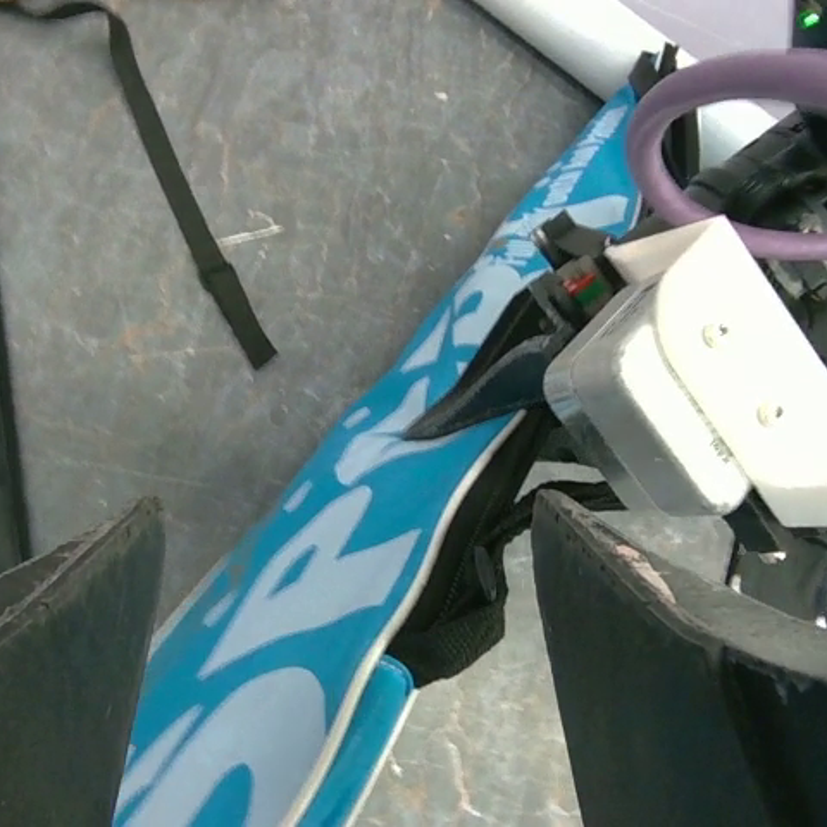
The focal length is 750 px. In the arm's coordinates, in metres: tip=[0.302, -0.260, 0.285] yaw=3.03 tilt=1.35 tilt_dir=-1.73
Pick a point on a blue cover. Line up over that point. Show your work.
Blue cover: pixel (352, 564)
Going straight down, the gripper lands at: (295, 605)
Error right in the picture: about 0.018 m
Error up in the picture: about 0.012 m
Picture right, in the arm's axes = (cos(yaw), sin(yaw)) = (cos(3.03), sin(3.03)) = (-0.994, 0.111)
Picture up, in the arm's axes = (-sin(yaw), cos(yaw)) = (-0.111, -0.994)
Move = error right * picture right + error up * picture up = 0.018 * (-0.994, 0.111) + 0.012 * (-0.111, -0.994) = (-0.019, -0.010) m
New position = tip + move = (0.302, -0.260) + (-0.019, -0.010) = (0.283, -0.270) m
Length of the move = sqrt((-0.019)^2 + (-0.010)^2) = 0.021 m
Already lined up (within 0.02 m)? 0.021 >= 0.02, so no
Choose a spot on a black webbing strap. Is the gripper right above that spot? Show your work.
Black webbing strap: pixel (214, 267)
Going straight down, the gripper lands at: (295, 605)
Error right in the picture: about -0.041 m
Error up in the picture: about 0.254 m
Picture right, in the arm's axes = (cos(yaw), sin(yaw)) = (cos(3.03), sin(3.03)) = (-0.994, 0.111)
Picture up, in the arm's axes = (-sin(yaw), cos(yaw)) = (-0.111, -0.994)
Move = error right * picture right + error up * picture up = -0.041 * (-0.994, 0.111) + 0.254 * (-0.111, -0.994) = (0.013, -0.257) m
New position = tip + move = (0.302, -0.260) + (0.013, -0.257) = (0.315, -0.517) m
Length of the move = sqrt(0.013^2 + (-0.257)^2) = 0.257 m
Lined up (within 0.02 m)? 0.257 >= 0.02, so no
